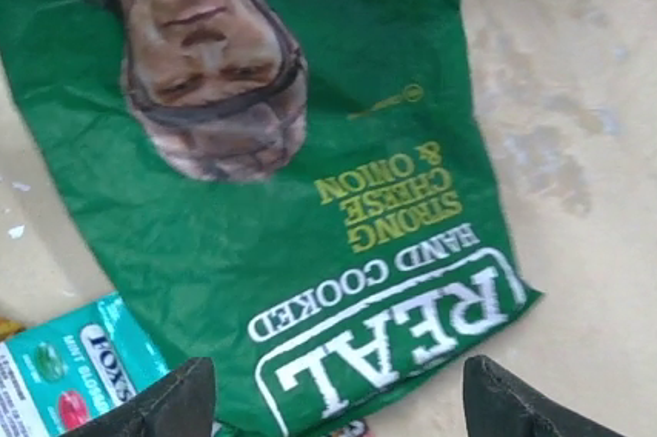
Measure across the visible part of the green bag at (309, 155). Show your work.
Actual size ≈ 19.1 cm
Edge pixels: (66, 205), (473, 122)
Size in the image = √((473 − 66)² + (205 − 122)²) = 415 px
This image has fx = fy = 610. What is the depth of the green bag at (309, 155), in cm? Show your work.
Depth = focal length × actual size / size in the image = 610 × 19.1 / 415 = 28.1 cm
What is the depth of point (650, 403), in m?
0.36
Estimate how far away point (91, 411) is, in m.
0.26
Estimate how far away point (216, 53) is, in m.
0.23
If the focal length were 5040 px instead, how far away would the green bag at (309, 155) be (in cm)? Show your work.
Depth = focal length × actual size / size in the image = 5040 × 19.1 / 415 = 232.0 cm
